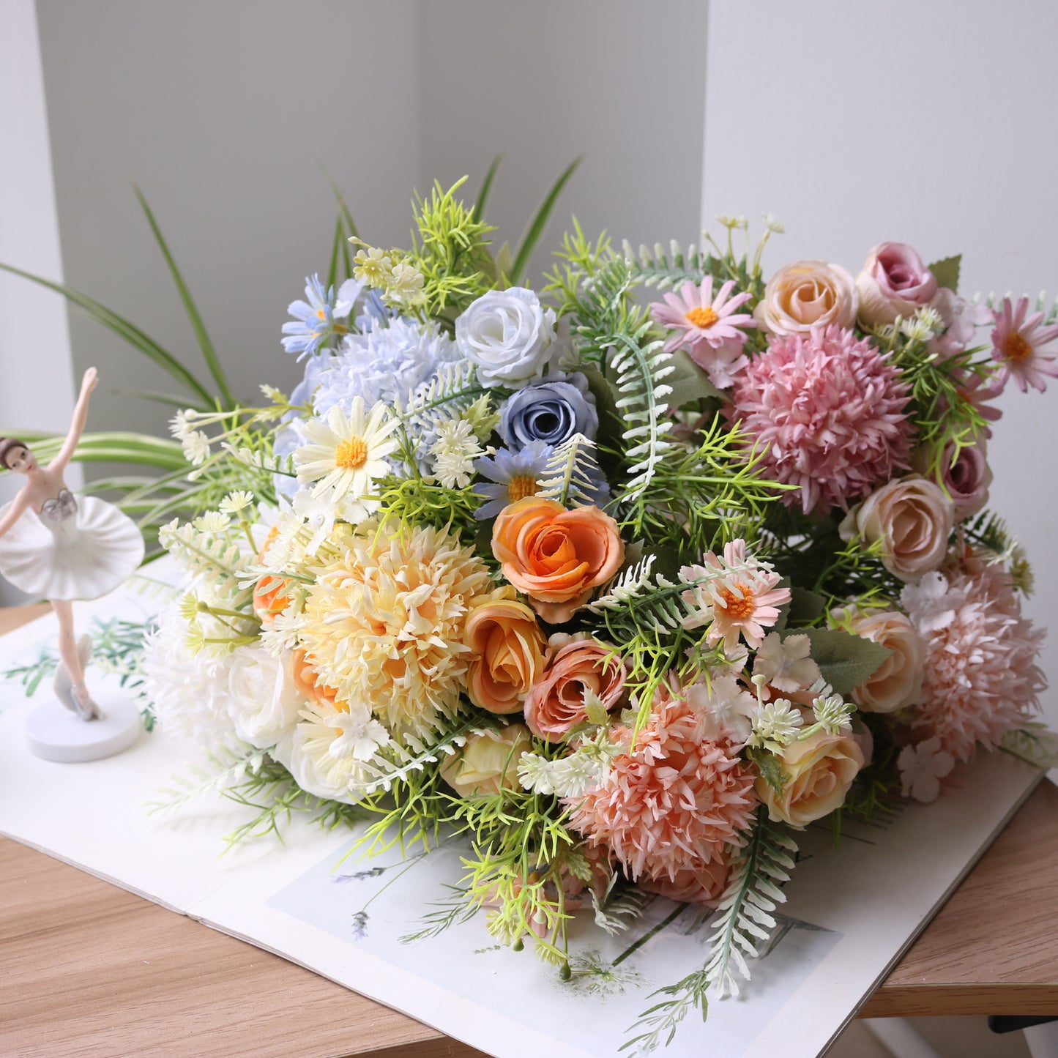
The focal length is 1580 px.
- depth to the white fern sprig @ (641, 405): 67.3 centimeters.
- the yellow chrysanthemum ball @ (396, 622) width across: 8.1 centimeters.
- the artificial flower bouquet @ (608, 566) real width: 35.5 centimeters.
